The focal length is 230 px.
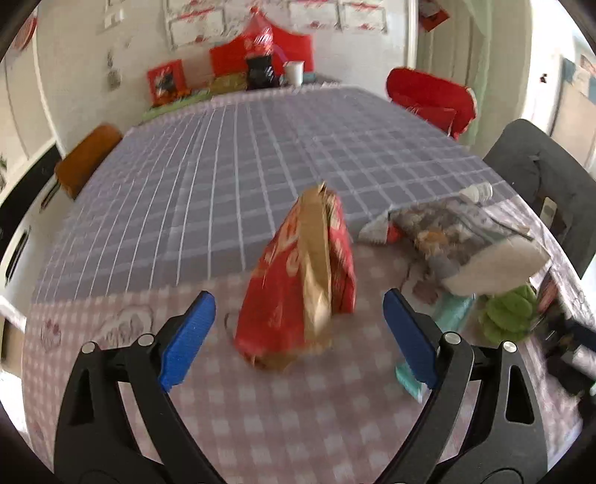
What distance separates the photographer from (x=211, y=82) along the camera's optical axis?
646 millimetres

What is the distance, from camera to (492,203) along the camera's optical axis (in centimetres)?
23.5

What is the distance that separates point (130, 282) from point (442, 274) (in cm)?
28.6

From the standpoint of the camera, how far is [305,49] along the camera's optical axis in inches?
28.00

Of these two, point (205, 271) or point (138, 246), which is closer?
point (205, 271)

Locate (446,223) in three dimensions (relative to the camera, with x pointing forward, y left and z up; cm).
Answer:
(16.3, -12.3, 0.5)

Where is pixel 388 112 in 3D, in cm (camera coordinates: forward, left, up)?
(46.4, -21.1, 28.0)

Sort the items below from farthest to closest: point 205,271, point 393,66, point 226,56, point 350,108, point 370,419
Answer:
point 393,66
point 226,56
point 350,108
point 205,271
point 370,419

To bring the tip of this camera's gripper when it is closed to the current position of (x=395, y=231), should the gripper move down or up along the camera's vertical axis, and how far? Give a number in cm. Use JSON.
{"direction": "up", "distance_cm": 3.4}

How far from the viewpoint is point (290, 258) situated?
0.414 feet

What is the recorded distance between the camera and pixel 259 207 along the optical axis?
25.1 cm

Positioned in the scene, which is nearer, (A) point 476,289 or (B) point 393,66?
(A) point 476,289

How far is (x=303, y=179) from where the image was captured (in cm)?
28.2

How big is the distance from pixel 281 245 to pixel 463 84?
2.25 m

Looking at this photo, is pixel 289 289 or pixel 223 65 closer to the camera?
pixel 289 289

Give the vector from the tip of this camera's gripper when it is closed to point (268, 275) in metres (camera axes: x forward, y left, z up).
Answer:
(0.001, 0.018, 0.008)

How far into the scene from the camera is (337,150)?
0.33 metres

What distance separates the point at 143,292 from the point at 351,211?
0.23 metres

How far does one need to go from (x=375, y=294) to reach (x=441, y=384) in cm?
12.7

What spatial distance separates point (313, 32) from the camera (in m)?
0.80

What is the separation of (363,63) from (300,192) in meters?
1.16

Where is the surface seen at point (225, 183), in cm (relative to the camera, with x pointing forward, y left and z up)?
(29.0, 9.8, 6.2)

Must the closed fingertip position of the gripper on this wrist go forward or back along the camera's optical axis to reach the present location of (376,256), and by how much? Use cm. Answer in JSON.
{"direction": "forward", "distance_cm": 6.5}

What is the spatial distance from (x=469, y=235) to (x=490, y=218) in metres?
0.05

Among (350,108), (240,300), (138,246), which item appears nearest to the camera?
(240,300)

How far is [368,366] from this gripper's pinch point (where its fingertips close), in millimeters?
76

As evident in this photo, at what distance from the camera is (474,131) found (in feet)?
4.83
